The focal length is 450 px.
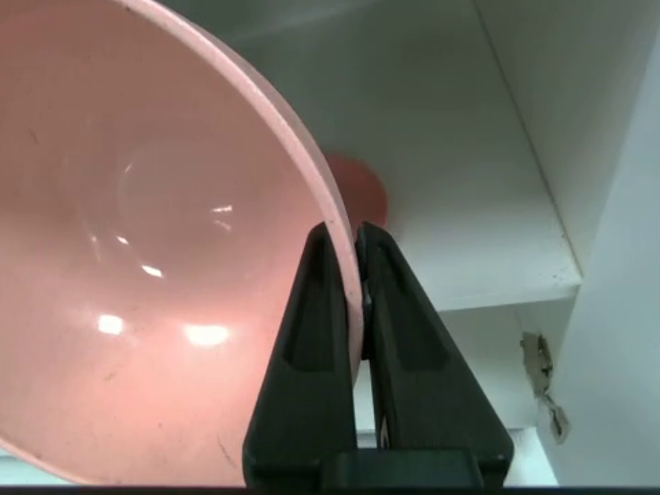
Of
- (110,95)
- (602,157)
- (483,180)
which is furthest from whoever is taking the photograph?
(483,180)

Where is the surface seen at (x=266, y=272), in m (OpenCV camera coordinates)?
(-0.022, 0.009, 0.153)

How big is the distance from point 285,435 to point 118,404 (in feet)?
0.361

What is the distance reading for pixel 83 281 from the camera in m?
0.163

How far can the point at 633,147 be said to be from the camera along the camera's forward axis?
200 millimetres

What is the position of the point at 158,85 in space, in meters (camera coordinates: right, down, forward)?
(-0.049, -0.046, 0.129)

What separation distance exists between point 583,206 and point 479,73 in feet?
0.769

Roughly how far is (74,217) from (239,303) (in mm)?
66

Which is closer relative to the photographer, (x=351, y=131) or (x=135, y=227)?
(x=135, y=227)

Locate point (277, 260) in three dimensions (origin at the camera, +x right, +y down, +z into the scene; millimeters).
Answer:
(-18, 5, 148)

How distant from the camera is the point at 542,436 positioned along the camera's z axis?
481 millimetres

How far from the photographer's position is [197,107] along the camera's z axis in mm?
132

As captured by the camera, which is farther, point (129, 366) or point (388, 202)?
point (388, 202)

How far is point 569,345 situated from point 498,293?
3.31 inches

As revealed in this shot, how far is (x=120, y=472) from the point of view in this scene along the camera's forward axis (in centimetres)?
13.9

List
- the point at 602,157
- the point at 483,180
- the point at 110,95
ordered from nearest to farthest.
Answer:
the point at 110,95 < the point at 602,157 < the point at 483,180

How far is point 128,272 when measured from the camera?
0.546 ft

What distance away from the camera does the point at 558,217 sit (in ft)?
1.071

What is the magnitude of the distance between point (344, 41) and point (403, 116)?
0.183m

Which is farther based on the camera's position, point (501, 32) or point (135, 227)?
point (501, 32)

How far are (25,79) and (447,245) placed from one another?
0.281 m

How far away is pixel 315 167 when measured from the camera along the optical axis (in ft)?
0.283

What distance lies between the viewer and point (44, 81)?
129 millimetres
